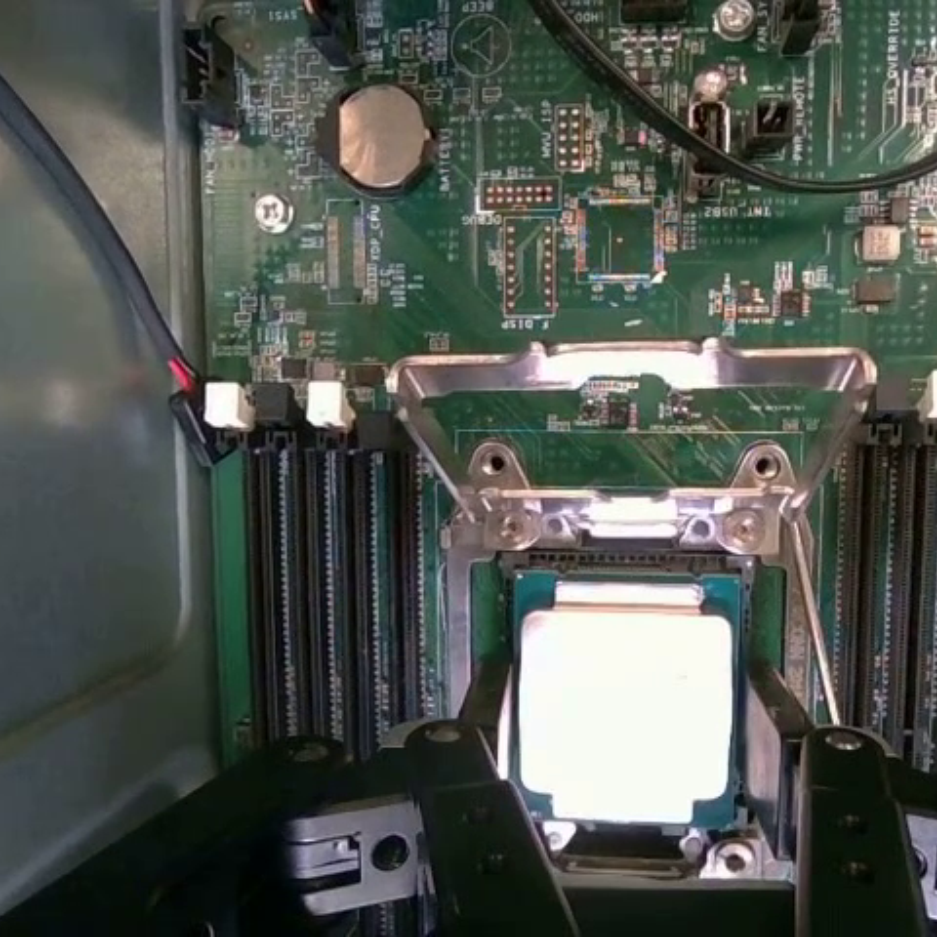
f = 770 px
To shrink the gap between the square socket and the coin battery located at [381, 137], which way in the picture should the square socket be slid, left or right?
Left.
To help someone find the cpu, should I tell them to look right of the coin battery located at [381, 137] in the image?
Yes.
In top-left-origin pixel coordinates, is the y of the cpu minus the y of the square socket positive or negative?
Positive.
